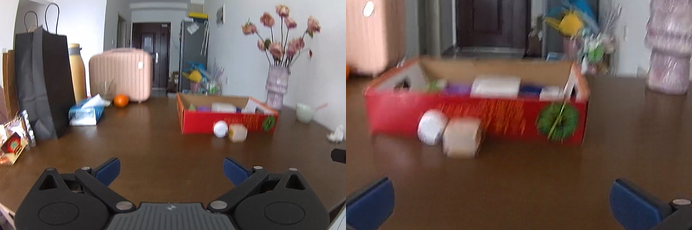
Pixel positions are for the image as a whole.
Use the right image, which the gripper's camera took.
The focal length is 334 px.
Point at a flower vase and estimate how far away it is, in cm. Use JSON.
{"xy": [672, 39], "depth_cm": 65.9}
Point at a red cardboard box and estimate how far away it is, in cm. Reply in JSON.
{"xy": [483, 117], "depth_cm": 45.8}
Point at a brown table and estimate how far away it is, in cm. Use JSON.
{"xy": [502, 182], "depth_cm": 37.1}
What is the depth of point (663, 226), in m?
0.07
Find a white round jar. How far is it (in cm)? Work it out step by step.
Position in the image: (432, 127)
Edge pixels: (425, 143), (437, 110)
Apparent size = sqrt((437 - 425)**2 + (143 - 110)**2) = 35 px
Actual size ~ 5.1 cm
Depth = focal length * actual size / apparent size = 334 * 5.1 / 35 = 48.7 cm
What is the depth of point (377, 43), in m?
0.77
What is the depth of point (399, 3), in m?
0.82
